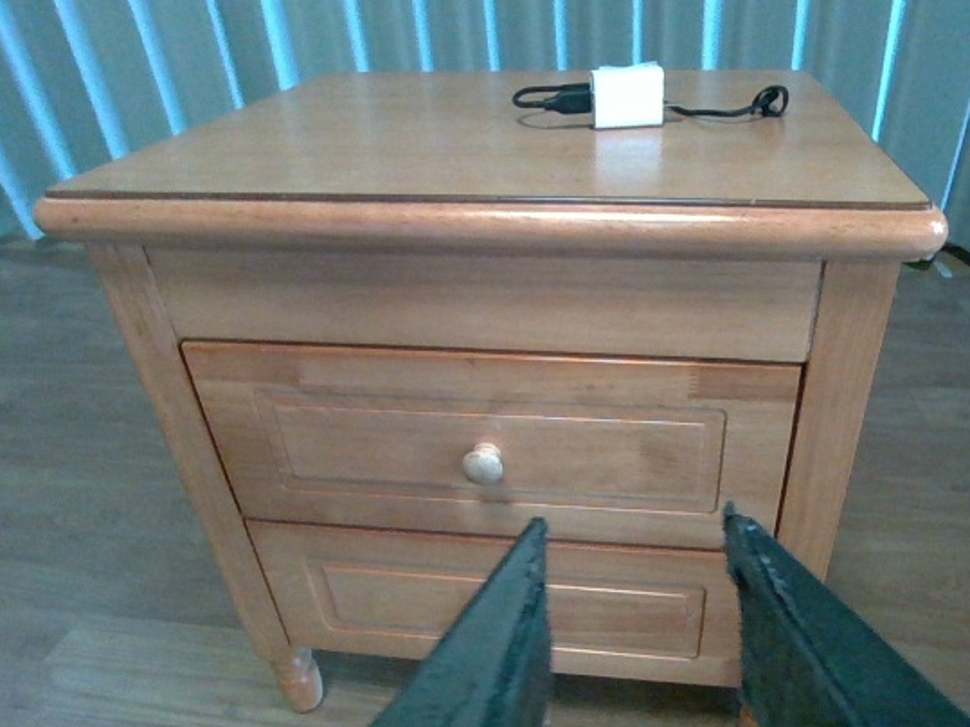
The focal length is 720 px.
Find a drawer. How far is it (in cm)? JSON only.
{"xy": [625, 450], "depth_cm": 44.1}
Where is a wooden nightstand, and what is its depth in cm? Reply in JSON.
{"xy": [425, 315], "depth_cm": 40.8}
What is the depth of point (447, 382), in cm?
42.9
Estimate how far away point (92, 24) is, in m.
1.439
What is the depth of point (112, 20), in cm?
142.1
